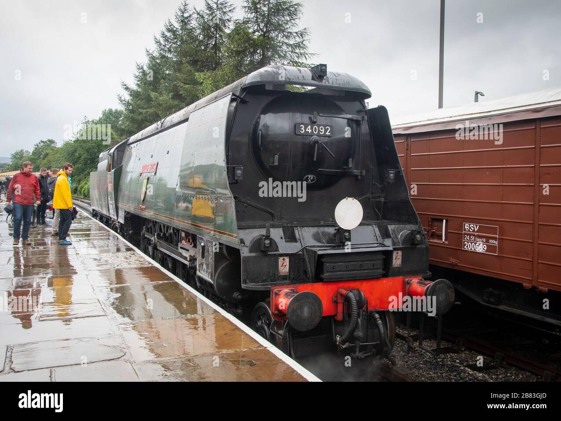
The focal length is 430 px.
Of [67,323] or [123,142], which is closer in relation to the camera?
[67,323]

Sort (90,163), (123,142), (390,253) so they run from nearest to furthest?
1. (390,253)
2. (123,142)
3. (90,163)

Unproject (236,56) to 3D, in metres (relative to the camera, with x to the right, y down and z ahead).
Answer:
(-1.79, -6.34, 17.90)

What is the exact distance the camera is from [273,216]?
5418 mm

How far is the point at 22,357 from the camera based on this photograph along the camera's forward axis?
12.3 ft

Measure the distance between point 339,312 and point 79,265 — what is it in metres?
5.27

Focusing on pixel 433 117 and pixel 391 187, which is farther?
pixel 433 117

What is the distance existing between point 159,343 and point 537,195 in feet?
15.9

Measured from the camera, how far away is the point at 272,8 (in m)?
18.4

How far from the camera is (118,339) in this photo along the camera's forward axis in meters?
4.22

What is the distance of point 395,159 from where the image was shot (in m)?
5.76

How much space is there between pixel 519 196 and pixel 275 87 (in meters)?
3.53

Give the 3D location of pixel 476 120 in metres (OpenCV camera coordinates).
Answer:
(2.83, -1.30, 6.26)

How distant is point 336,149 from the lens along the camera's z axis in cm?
554

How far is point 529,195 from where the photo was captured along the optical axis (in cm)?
562

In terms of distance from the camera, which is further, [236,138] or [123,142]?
[123,142]

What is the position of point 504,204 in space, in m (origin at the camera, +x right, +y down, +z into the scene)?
(3.07, -0.08, 5.95)

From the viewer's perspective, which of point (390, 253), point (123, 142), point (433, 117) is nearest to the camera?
point (390, 253)

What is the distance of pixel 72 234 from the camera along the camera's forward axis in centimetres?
1220

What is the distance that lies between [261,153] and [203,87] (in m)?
14.5

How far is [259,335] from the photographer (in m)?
4.50

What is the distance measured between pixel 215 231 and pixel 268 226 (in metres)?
0.92
